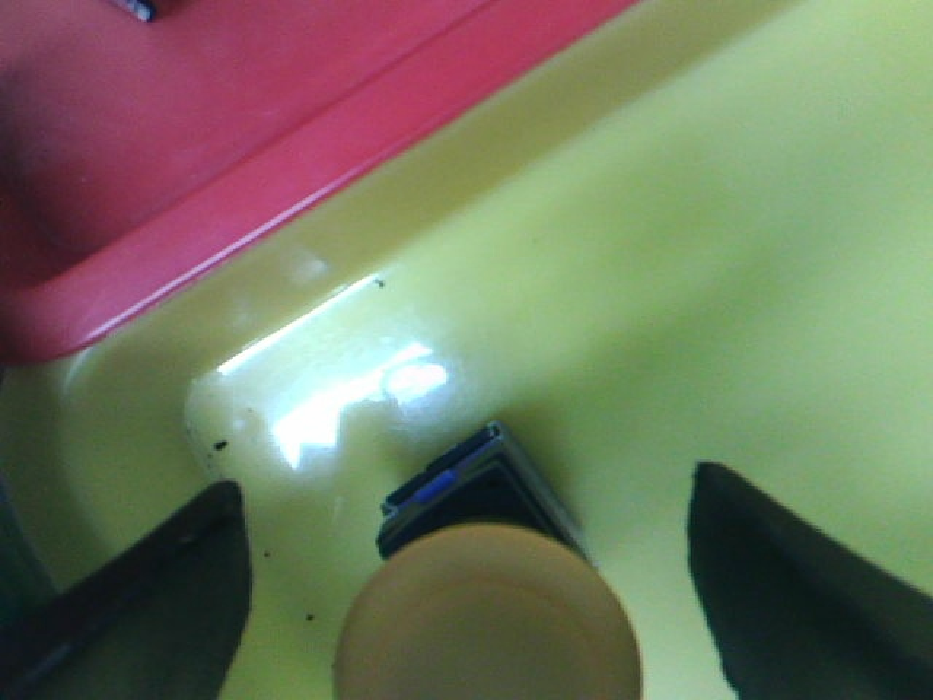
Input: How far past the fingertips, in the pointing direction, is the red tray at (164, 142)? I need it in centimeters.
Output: 7.1 cm
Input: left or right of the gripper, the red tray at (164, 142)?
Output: left
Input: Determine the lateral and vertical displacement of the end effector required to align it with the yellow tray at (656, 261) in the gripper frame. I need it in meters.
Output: right 0.040 m and up 0.029 m
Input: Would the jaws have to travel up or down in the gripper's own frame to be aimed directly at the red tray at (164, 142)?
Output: up
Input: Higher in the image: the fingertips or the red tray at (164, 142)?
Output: the red tray at (164, 142)
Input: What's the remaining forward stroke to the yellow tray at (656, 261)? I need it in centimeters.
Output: 5.9 cm
